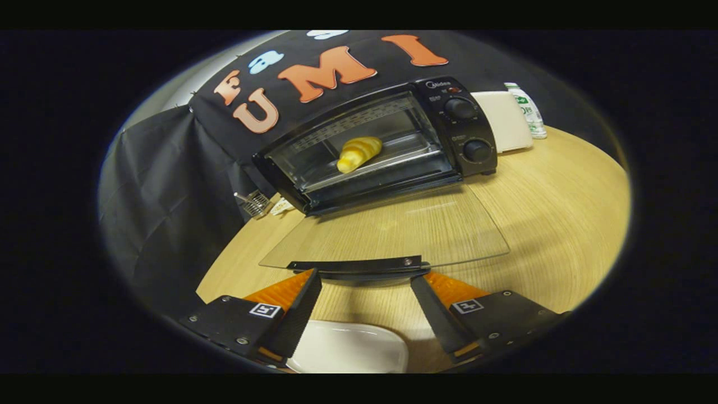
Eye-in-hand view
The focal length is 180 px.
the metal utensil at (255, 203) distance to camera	63.6 cm
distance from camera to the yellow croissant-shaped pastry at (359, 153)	28.0 cm
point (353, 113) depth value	21.5 cm
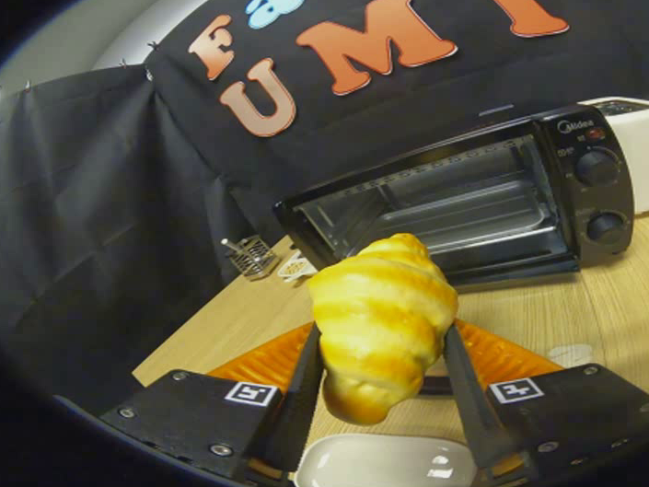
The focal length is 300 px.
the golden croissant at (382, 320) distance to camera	11.3 cm
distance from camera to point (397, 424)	20.9 cm
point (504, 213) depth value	29.6 cm
